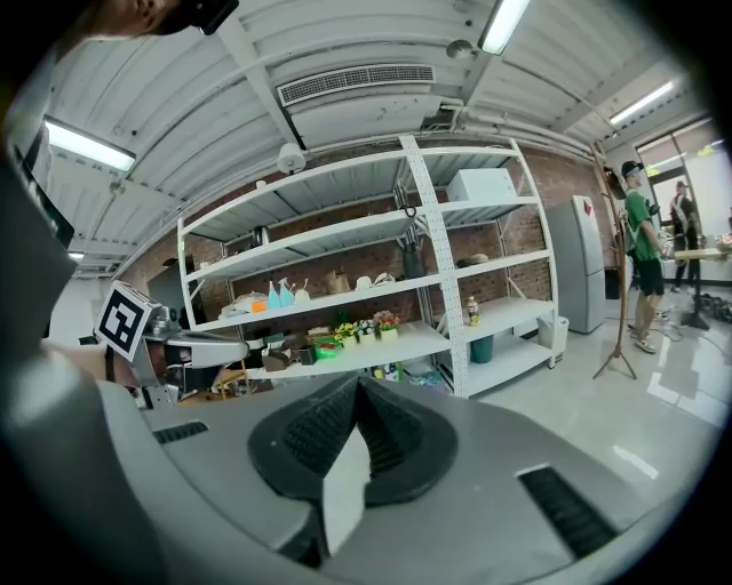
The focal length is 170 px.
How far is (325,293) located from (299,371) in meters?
0.82

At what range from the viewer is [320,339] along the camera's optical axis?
139.8cm

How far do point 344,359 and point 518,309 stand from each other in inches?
56.52

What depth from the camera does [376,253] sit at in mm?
1620

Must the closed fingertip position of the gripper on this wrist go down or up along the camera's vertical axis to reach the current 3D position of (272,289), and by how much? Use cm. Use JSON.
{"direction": "up", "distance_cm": 6.9}

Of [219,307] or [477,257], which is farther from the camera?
[219,307]

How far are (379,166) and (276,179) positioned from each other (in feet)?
4.16

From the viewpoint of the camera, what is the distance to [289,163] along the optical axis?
1063 mm

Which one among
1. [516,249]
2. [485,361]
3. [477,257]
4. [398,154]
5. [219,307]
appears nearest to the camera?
[398,154]

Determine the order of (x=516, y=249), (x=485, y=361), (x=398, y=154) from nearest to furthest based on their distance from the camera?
(x=398, y=154)
(x=485, y=361)
(x=516, y=249)

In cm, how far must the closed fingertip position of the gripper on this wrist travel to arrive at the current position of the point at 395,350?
105.4

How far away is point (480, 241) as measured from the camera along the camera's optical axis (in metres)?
1.54

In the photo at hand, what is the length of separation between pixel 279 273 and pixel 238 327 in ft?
2.63

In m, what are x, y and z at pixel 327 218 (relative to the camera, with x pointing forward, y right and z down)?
(1.607, -0.317, -0.720)

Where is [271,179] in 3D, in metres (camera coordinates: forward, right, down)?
(1.619, -0.992, -1.261)

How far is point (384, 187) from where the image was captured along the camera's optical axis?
4.582 ft

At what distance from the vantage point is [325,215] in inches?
63.19

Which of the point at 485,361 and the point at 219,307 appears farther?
the point at 219,307

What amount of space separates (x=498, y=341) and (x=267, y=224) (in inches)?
104.59

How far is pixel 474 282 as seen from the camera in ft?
5.23

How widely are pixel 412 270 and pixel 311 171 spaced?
89.2cm

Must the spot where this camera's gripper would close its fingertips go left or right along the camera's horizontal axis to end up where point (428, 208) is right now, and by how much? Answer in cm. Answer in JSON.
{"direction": "right", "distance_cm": 41.8}

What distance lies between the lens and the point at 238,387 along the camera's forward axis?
1.26 metres

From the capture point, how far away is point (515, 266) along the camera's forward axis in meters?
1.56

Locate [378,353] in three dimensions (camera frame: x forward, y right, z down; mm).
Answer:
(1083, 117, 402)

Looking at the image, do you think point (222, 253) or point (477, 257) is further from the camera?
point (222, 253)

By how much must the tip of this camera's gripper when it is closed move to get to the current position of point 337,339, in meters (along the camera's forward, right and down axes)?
(1.181, -0.161, 0.315)
